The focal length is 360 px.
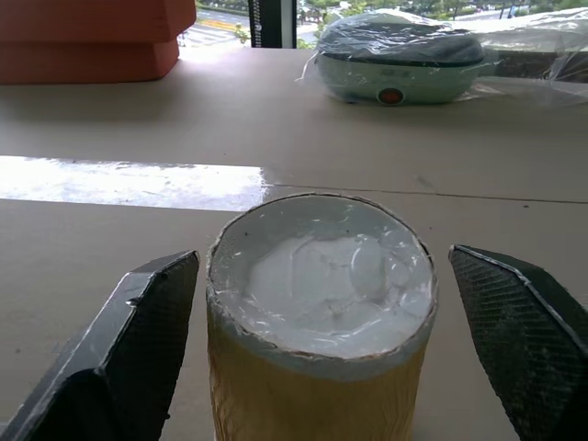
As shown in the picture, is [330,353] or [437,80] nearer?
[330,353]

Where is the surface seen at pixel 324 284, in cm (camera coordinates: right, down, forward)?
(0.8, 1.4, 7.8)

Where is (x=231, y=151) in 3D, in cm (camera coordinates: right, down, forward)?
(-4.5, -5.3, 27.9)

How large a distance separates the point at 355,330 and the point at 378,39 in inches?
13.86

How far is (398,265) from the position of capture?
0.262 feet

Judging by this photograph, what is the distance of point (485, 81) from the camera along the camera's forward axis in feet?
1.18

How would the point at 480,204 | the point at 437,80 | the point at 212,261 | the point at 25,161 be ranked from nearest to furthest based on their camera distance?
the point at 212,261
the point at 480,204
the point at 25,161
the point at 437,80

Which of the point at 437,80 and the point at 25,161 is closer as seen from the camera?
the point at 25,161

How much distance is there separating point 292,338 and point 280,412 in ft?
0.06

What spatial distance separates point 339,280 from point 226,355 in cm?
2.8

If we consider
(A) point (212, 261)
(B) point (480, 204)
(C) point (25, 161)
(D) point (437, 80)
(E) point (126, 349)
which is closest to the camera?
(E) point (126, 349)

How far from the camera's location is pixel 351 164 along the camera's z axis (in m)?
0.26

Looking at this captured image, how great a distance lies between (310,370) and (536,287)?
46 millimetres

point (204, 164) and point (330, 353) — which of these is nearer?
point (330, 353)

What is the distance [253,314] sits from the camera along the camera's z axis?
7.2cm

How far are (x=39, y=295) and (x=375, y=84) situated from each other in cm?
32.5

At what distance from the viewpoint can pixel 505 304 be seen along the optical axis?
0.247 ft

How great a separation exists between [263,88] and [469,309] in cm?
37.8

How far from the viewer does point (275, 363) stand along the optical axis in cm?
6.7

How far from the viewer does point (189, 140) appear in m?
0.30

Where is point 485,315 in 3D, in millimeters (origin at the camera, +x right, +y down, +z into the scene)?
(45, 22, 83)

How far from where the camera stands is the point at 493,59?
352 millimetres

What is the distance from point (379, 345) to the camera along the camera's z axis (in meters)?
0.07
